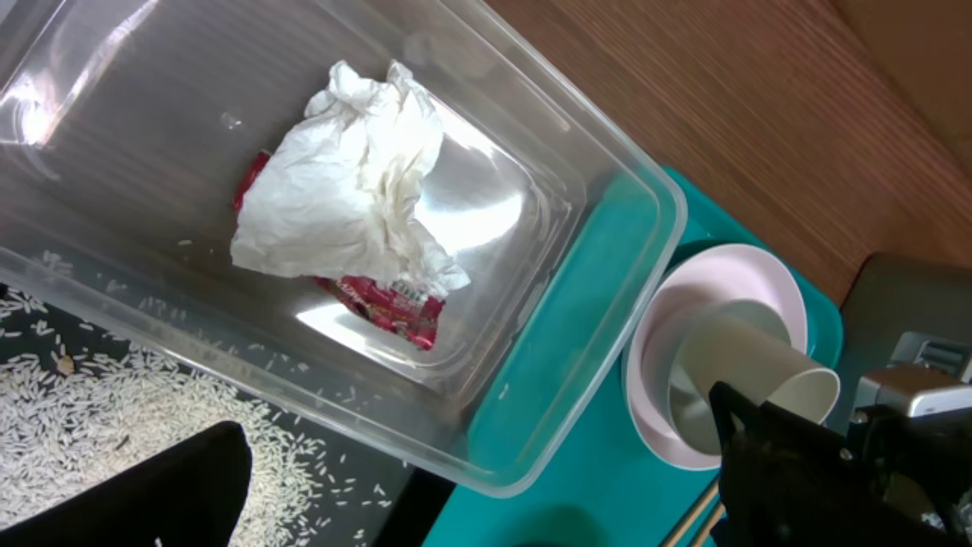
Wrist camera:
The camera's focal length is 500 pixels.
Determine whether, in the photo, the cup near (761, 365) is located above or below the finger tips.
above
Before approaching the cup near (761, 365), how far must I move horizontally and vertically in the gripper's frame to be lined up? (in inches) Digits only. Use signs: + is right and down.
6.6, 4.3
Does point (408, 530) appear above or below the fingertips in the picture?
below
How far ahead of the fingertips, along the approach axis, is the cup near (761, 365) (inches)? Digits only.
6.8
